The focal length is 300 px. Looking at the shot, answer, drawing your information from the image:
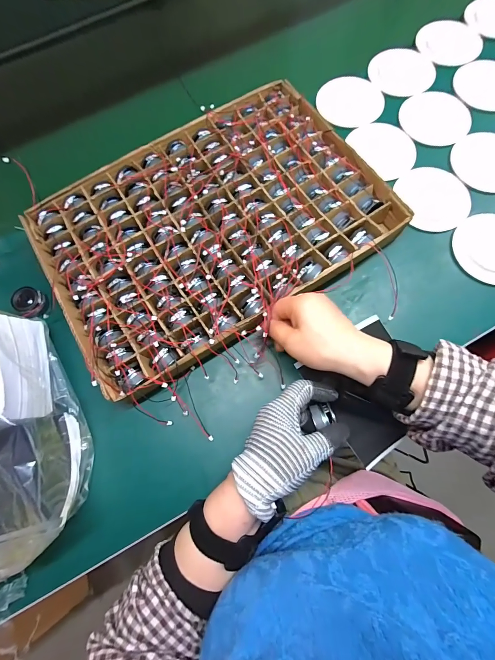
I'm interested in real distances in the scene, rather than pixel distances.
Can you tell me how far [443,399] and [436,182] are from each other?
338 mm

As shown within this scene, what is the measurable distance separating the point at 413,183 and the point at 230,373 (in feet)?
1.209

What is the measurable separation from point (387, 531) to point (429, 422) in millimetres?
98

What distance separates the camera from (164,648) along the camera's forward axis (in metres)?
0.241

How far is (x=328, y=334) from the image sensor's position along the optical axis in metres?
0.282

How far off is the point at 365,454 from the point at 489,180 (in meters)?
0.417

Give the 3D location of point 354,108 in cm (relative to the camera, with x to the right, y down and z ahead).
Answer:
(16.5, -34.2, 46.5)

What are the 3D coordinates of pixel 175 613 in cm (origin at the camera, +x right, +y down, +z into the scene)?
(-5.9, 23.2, 24.7)

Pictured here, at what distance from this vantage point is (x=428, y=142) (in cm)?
44.4

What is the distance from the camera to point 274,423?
0.279m

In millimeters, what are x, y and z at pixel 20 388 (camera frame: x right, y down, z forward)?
(-224, 58, 297)

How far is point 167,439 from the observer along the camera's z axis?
1.149 ft

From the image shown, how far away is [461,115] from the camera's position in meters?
0.454

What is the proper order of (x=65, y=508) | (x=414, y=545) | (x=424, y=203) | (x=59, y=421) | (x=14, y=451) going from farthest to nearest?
(x=424, y=203), (x=59, y=421), (x=65, y=508), (x=14, y=451), (x=414, y=545)

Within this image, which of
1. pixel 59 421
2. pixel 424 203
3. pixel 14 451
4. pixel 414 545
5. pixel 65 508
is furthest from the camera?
pixel 424 203

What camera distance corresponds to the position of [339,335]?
0.283m

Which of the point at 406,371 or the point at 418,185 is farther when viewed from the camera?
the point at 418,185

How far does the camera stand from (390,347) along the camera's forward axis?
0.274m

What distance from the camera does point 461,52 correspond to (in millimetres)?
484

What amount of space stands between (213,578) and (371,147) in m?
0.562

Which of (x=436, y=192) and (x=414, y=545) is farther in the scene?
(x=436, y=192)

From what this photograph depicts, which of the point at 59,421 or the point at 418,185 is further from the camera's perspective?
the point at 418,185

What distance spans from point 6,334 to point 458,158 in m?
0.617
